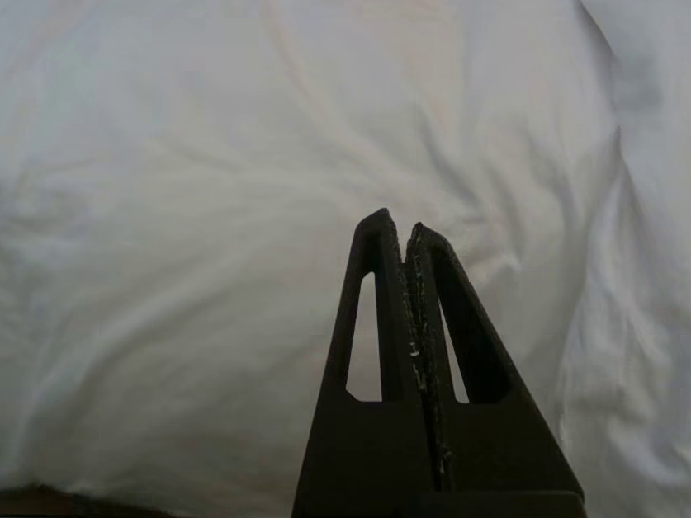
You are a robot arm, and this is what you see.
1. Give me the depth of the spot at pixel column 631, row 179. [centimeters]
28.1 cm, roughly.
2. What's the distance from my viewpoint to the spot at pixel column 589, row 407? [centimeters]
Approximately 29.8 cm.
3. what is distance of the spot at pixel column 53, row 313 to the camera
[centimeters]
It's 36.0 cm away.
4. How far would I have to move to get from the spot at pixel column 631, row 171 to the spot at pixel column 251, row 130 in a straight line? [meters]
About 0.227 m, straight-line.
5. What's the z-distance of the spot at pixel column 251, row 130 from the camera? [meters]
The depth is 0.345 m.
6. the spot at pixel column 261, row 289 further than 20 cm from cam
yes
